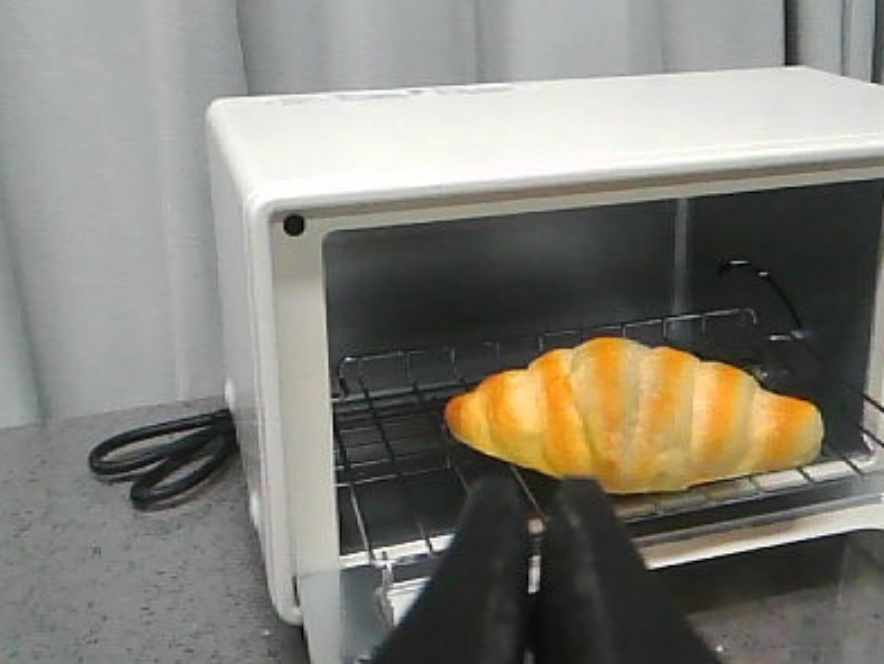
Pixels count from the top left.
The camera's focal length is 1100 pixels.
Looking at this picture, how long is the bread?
It comes to about 14.5 cm.
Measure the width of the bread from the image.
6.0 cm or so.
